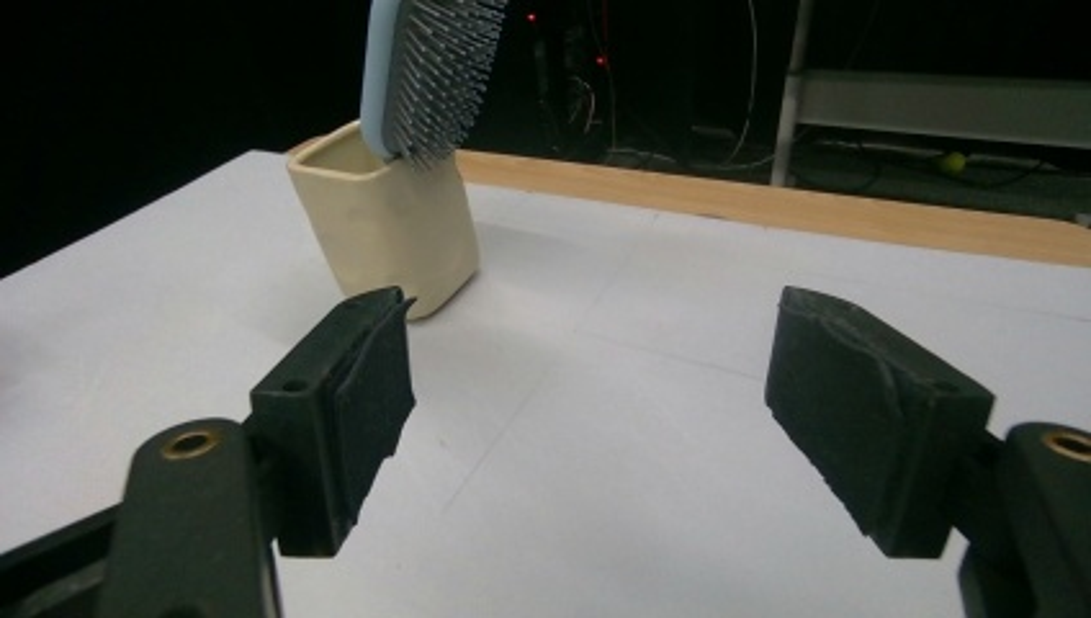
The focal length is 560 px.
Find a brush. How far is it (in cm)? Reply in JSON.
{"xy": [433, 37], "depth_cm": 25.5}
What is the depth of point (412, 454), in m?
0.285
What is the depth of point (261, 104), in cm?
136.0
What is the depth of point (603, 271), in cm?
38.4
